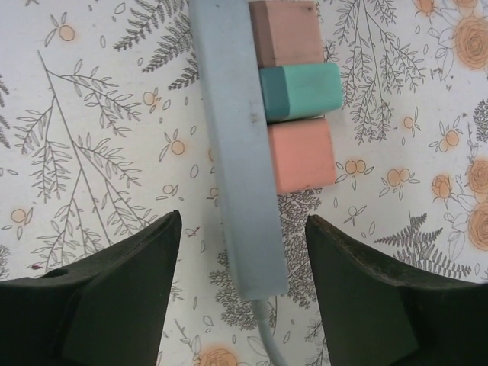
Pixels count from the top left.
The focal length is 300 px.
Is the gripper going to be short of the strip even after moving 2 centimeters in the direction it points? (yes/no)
yes

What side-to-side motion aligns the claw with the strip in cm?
0.5 centimeters to the left

